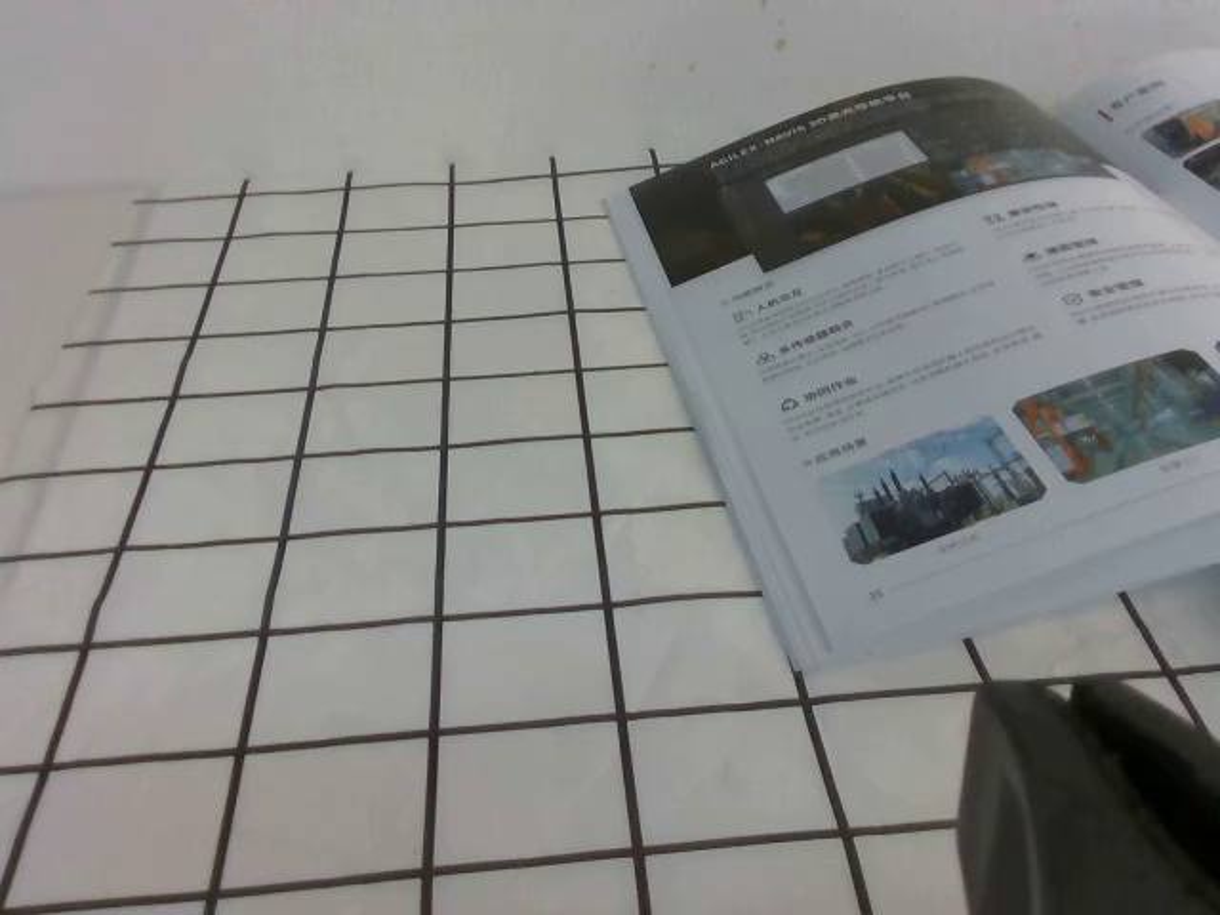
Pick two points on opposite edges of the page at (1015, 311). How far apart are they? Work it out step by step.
Actual size ~ 19.1 cm
Endpoints: (725, 423), (1208, 238)
Size in the image = sqrt((1208 - 725)**2 + (423 - 238)**2) = 517 px
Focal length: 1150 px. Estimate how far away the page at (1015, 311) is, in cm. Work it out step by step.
Distance from the camera = focal length * actual size / size in the image = 1150 * 19.1 / 517 = 42.5 cm
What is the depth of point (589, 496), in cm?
38.9
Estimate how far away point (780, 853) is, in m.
0.281
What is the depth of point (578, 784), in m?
0.299
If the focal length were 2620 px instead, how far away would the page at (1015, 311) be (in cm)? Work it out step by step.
Distance from the camera = focal length * actual size / size in the image = 2620 * 19.1 / 517 = 96.8 cm
